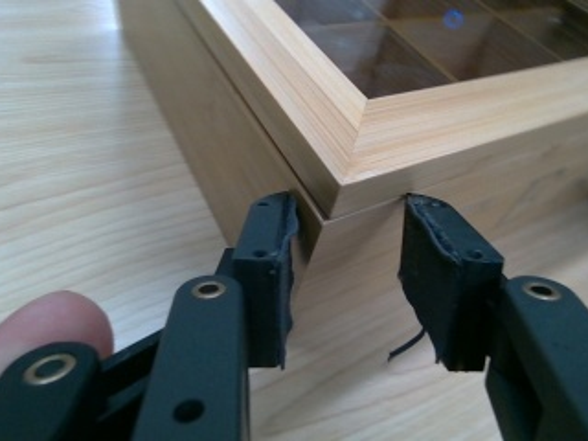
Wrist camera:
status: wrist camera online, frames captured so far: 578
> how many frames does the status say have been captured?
the status says 578 frames have been captured.
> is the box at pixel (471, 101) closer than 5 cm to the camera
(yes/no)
no
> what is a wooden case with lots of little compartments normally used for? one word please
storage
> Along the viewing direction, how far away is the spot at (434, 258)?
7.8 cm
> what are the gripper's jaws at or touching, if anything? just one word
box
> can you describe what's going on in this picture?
a wooden box with a clear window in its lid sits on a pale wood-grain surface, and its inside is split into compartments. two dark gripper fingers are positioned around the near corner of the box. a fingertip is also visible at the left edge.
